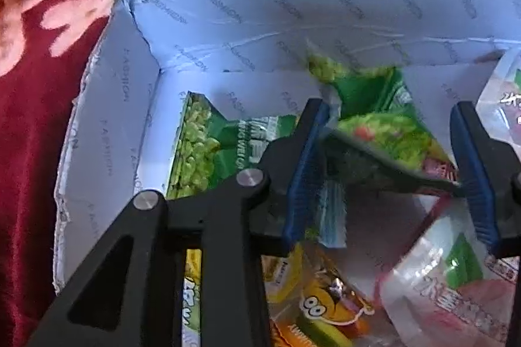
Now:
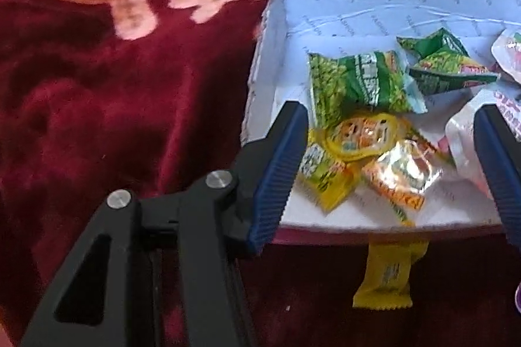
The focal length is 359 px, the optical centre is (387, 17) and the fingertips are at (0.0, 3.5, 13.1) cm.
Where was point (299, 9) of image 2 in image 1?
[164, 36]
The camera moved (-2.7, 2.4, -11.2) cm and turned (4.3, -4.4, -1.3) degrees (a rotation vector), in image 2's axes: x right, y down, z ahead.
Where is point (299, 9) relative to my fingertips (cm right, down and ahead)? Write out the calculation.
Match in image 1: (164, 36)
Lens distortion: too large to triangulate
Depth ≈ 26.2 cm
Right of the camera ≈ -6.6 cm
Down from the camera ≈ -0.6 cm
Offset = (right, down, depth) - fingertips = (-6.6, -0.6, 26.2) - (0.0, 3.5, 13.1) = (-6.6, -4.1, 13.1) cm
Is that point where the fingertips would close? no
